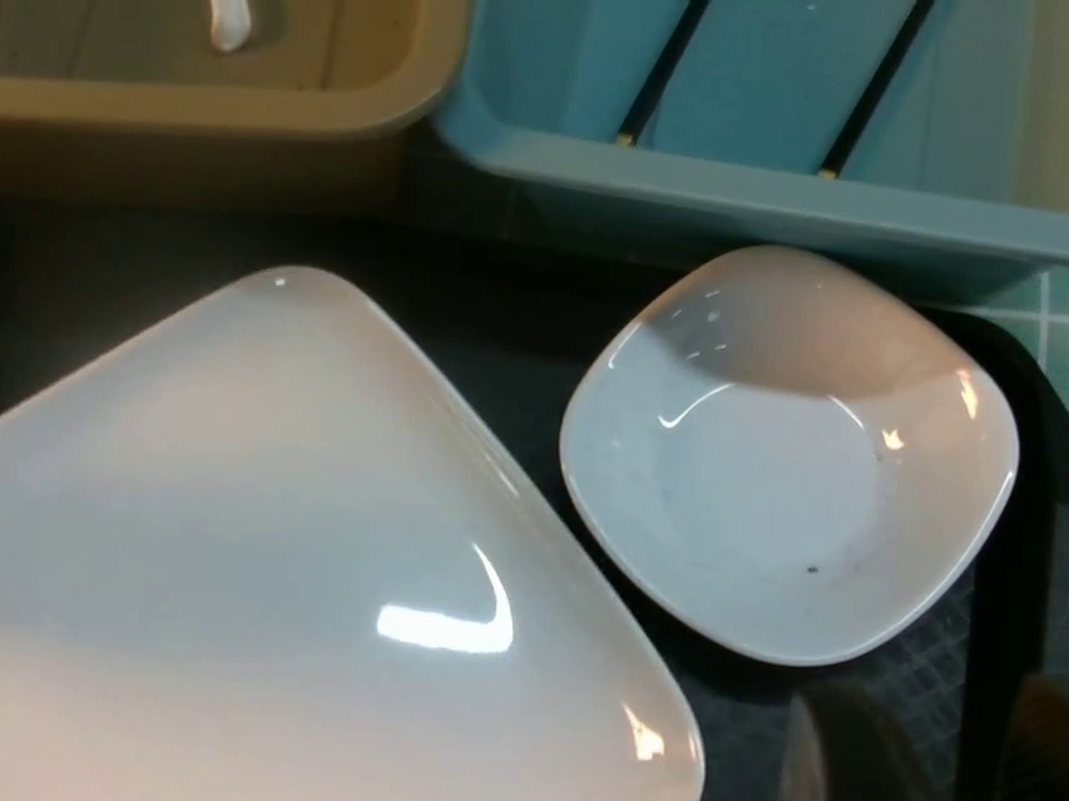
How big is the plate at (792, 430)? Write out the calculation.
Actual size ≈ 12.5 cm
Edge pixels: (628, 325), (945, 589)
Apparent size = sqrt((945 - 628)^2 + (589 - 325)^2) = 413 px
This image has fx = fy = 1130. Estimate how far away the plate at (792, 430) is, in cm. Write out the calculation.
Depth = focal length * actual size / apparent size = 1130 * 12.5 / 413 = 34.2 cm
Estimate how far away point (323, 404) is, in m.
0.381
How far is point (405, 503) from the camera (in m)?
0.372
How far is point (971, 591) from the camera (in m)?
0.358
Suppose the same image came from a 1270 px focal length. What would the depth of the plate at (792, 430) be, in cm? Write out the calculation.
Depth = focal length * actual size / apparent size = 1270 * 12.5 / 413 = 38.4 cm
